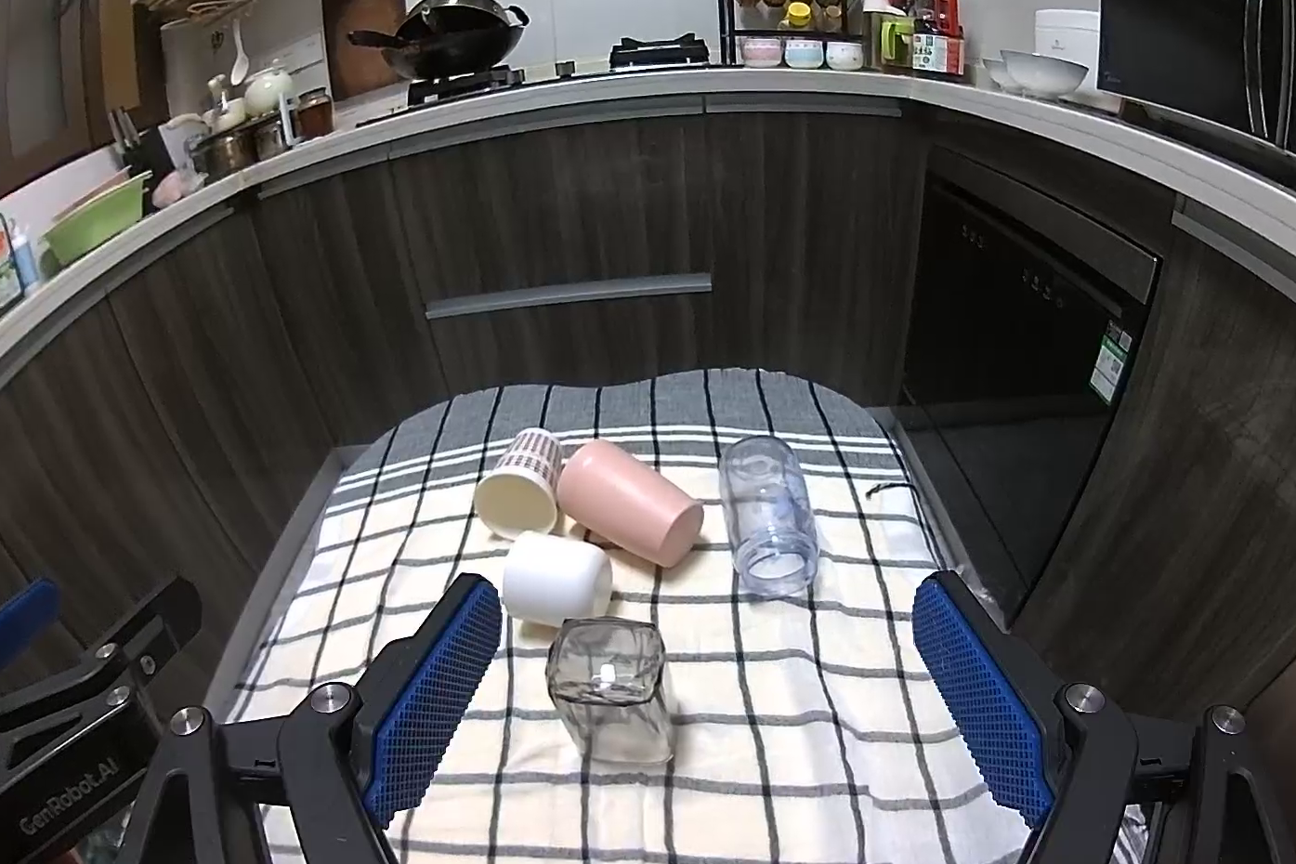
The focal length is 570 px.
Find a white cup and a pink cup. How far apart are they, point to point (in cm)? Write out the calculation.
White cup: pixel (556, 579), depth ~ 37.4 cm
Pink cup: pixel (612, 495), depth ~ 44.2 cm
Gap across the image ~ 5.9 cm
Depth gap = 44.2 - 37.4 = 6.8 cm
Total distance = sqrt(gap across the image**2 + depth gap**2) = sqrt(5.9**2 + 6.8**2) = 9.0 cm
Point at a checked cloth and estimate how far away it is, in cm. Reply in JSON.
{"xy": [824, 839], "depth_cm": 25.8}
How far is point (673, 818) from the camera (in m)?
0.284
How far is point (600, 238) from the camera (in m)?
1.021
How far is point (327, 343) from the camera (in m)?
1.086
